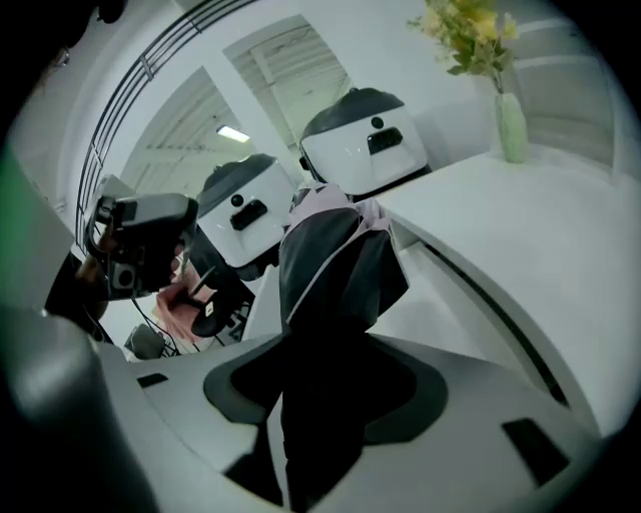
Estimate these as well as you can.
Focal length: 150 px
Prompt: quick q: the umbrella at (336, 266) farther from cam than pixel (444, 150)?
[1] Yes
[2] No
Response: 2

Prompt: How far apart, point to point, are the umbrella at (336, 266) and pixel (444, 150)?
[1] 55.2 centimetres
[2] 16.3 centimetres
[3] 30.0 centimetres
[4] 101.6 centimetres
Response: 4

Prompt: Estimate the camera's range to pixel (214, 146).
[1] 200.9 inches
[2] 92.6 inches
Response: 2

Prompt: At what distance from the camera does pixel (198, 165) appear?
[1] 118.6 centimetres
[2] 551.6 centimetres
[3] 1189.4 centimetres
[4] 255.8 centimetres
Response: 4

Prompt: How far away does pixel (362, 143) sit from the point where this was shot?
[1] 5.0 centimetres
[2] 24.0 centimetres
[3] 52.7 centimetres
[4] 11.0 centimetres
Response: 3

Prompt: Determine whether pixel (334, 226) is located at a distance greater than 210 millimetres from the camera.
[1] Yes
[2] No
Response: 2

